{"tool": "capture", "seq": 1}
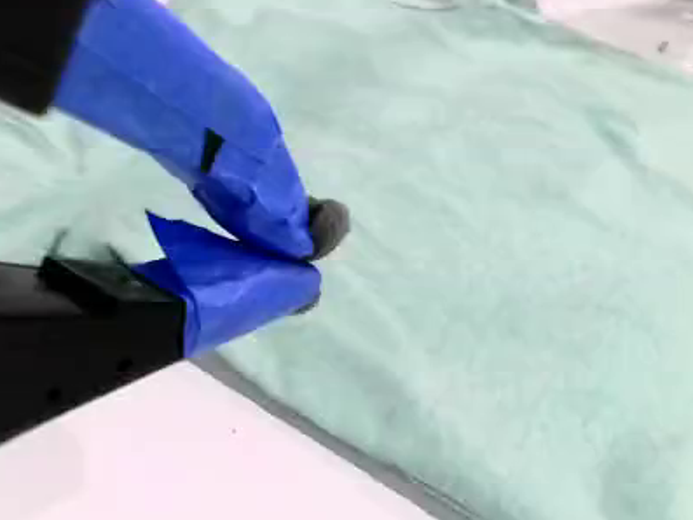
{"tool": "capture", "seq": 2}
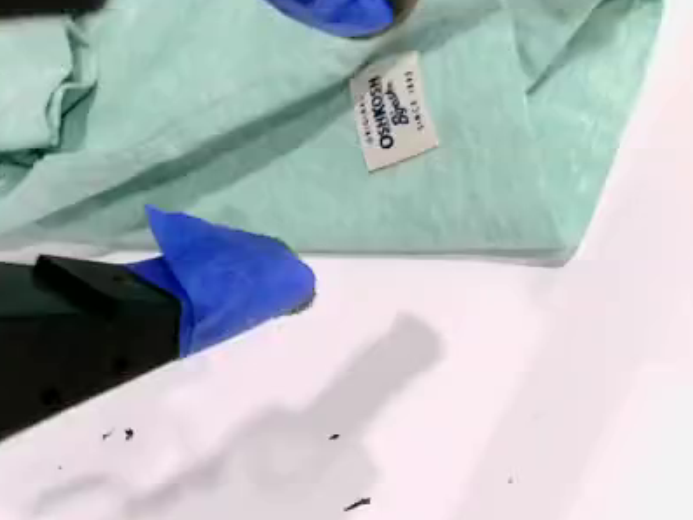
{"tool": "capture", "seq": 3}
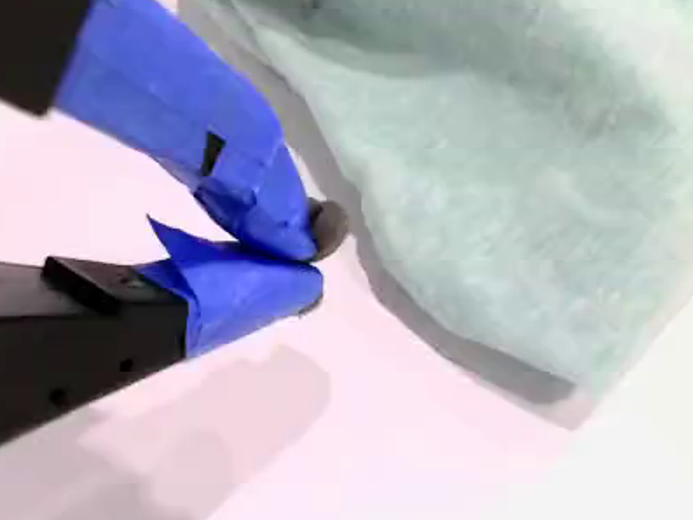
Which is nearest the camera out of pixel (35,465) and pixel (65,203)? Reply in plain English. Pixel (35,465).
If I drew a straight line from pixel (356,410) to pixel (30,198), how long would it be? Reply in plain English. About 89 millimeters, straight-line.
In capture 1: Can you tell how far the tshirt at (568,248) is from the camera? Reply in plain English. About 209 millimeters from the camera.
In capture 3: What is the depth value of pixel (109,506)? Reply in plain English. That's 128 millimeters.
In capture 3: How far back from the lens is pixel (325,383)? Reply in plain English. 139 millimeters.
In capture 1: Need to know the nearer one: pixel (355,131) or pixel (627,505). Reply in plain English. Pixel (627,505).
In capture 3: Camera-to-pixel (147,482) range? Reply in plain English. I'd estimate 130 millimeters.
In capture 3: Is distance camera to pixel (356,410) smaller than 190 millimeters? Yes
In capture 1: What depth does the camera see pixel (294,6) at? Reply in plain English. About 307 millimeters from the camera.
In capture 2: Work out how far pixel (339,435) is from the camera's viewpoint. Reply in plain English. Maybe 181 millimeters.
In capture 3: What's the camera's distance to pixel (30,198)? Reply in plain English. It's about 168 millimeters away.
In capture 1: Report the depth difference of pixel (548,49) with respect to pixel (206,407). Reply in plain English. 137 millimeters farther.
